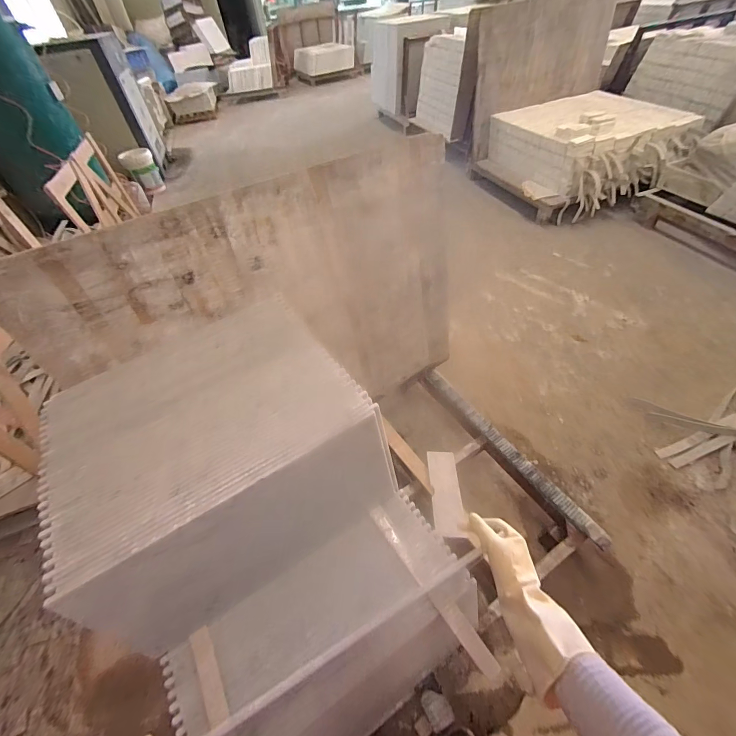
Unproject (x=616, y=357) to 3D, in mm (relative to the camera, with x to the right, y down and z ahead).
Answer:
(1200, -51, 1672)

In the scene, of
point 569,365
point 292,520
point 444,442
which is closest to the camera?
point 292,520

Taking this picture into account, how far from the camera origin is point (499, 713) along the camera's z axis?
94.1 centimetres

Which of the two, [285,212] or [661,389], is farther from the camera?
[661,389]

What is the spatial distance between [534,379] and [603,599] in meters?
0.844

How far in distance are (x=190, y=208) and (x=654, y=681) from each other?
1.720 metres

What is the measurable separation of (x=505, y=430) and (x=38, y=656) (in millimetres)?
1836

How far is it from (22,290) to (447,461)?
120.9 cm

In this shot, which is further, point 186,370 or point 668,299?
point 668,299

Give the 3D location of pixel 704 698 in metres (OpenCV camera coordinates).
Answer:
(0.893, 0.877, 0.920)

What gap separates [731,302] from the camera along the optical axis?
179.1 cm

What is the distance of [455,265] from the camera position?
83.95 inches

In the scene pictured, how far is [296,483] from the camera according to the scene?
2.284 feet

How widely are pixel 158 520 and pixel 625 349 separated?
198.8cm

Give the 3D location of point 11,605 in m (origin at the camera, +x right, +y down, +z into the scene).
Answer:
(-1.275, 0.849, 1.239)

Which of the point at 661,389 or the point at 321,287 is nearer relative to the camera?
the point at 321,287

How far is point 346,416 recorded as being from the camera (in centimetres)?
70.7

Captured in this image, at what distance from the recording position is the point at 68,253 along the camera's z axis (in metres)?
0.687

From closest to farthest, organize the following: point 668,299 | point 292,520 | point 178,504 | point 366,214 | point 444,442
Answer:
point 178,504
point 292,520
point 366,214
point 444,442
point 668,299

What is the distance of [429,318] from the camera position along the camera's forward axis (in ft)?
4.475

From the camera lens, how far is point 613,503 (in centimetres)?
127.8

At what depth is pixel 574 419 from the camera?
1478mm

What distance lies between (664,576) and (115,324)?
5.785 feet
